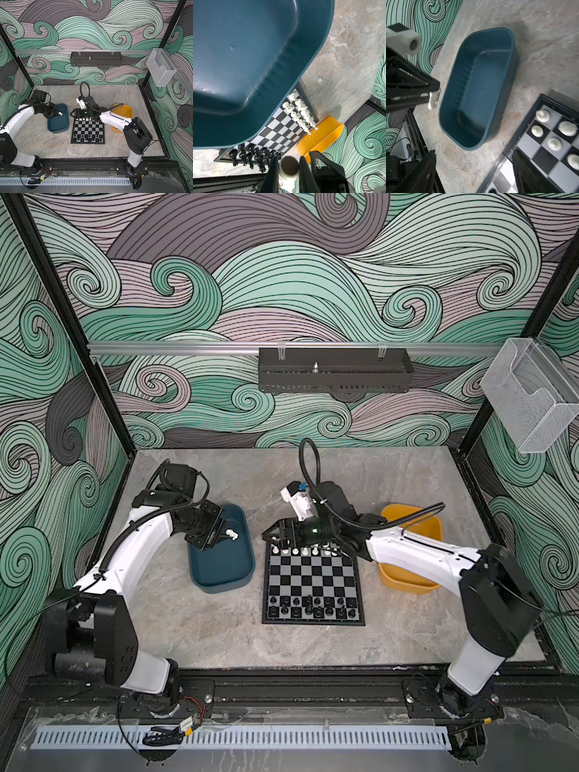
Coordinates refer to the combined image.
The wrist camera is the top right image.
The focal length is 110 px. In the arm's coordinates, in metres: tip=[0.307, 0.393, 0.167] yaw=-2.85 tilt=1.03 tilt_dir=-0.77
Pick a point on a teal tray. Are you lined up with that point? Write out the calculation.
Teal tray: at (482, 81)
Spot straight below the gripper: (522, 147)
Error right in the picture ≈ -0.086 m
Error up in the picture ≈ 0.154 m
Picture right, in the arm's axes = (cos(yaw), sin(yaw)) = (cos(-2.85), sin(-2.85)) = (-0.958, -0.287)
Picture up, in the arm's axes = (-sin(yaw), cos(yaw)) = (0.287, -0.958)
Move = error right * picture right + error up * picture up = -0.086 * (-0.958, -0.287) + 0.154 * (0.287, -0.958) = (0.127, -0.123) m
Target = tip + move = (0.307, 0.393) + (0.127, -0.123) = (0.434, 0.270) m
Distance to move = sqrt(0.127^2 + (-0.123)^2) = 0.177 m
Lined up (within 0.02 m)? 0.177 >= 0.02, so no
